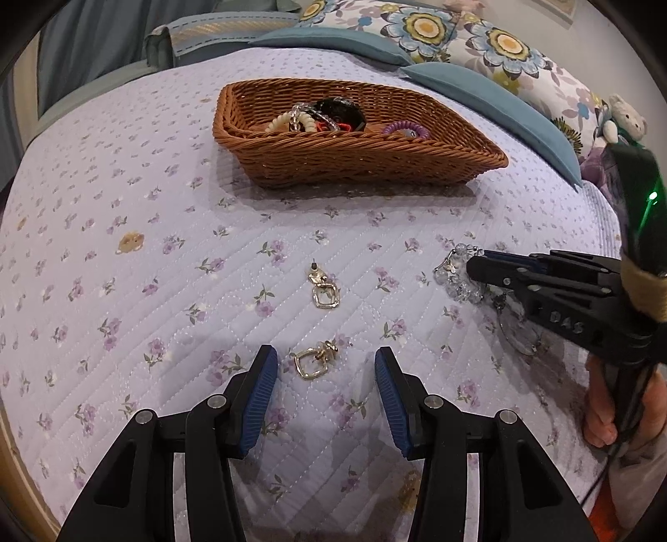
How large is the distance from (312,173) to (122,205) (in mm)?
163

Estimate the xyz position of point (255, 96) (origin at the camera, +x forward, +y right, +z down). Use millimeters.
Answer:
(234, -85, -222)

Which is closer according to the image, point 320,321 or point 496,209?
point 320,321

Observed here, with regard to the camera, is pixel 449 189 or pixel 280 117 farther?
pixel 449 189

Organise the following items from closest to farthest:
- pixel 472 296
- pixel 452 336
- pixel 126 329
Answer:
pixel 126 329 < pixel 452 336 < pixel 472 296

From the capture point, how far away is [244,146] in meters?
0.135

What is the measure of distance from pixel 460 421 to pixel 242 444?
2.63 inches

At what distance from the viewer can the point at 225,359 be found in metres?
0.114

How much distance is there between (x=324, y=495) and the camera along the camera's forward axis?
0.085 meters

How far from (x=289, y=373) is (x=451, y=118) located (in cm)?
34.6

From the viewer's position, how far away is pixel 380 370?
0.110 metres

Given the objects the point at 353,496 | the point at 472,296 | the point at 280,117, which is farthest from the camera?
the point at 280,117

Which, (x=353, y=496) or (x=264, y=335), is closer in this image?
(x=353, y=496)

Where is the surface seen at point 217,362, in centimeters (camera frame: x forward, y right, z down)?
(11.2, -5.3, 3.7)

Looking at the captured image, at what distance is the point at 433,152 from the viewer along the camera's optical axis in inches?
6.66

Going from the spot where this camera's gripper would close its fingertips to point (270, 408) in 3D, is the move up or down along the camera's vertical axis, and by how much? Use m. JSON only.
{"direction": "down", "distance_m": 0.021}

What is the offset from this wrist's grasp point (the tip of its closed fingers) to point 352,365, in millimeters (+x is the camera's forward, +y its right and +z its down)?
(-5, 12, 5)

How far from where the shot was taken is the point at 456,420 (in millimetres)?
66

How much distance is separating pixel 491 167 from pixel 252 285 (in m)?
0.246

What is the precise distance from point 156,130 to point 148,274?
258mm

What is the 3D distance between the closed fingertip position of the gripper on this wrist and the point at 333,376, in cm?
1.4

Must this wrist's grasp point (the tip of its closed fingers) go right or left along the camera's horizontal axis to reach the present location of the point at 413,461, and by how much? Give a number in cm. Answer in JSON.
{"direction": "right", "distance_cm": 4.2}

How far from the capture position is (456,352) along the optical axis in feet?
0.452

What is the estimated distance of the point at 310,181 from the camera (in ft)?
0.664

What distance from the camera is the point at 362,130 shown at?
20.9 centimetres

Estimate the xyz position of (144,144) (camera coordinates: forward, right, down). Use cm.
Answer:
(21.6, -22.1, -16.9)

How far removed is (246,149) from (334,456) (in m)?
0.174
